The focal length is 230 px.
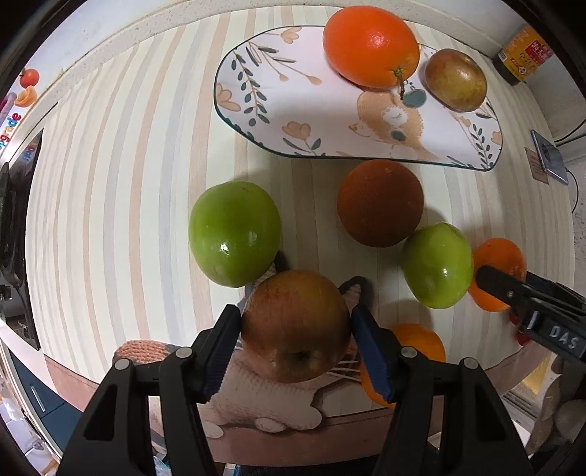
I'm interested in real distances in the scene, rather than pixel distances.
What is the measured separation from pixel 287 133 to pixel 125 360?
0.536ft

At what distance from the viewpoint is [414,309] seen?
0.508ft

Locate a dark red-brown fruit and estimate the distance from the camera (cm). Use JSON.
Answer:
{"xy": [381, 203], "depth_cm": 10.9}

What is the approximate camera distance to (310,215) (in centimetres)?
15.6

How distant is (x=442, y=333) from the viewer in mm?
155

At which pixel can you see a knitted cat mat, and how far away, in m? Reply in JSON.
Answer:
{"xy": [256, 395], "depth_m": 0.153}

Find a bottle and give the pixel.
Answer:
(524, 55)

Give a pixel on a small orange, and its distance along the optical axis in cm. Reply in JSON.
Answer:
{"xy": [421, 341], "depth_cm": 11.5}

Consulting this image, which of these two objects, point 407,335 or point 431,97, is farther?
point 431,97

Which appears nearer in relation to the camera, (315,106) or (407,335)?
(407,335)

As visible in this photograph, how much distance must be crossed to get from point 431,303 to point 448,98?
17.9 cm

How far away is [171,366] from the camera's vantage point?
61 millimetres

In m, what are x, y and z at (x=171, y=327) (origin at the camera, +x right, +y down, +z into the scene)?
(-0.099, 0.064, 0.154)

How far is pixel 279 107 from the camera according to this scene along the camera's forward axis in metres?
0.150

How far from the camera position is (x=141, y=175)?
15.7 centimetres

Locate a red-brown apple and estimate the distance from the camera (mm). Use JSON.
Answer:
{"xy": [297, 326], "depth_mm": 91}

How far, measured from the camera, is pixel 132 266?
0.509ft

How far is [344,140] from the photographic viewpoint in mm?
146

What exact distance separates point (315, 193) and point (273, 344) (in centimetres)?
10.7

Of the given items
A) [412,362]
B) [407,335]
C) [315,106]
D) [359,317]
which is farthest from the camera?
[315,106]

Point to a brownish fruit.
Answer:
(456, 81)

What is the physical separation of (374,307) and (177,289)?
0.496 feet

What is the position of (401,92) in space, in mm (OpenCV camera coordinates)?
(95, -139, 147)
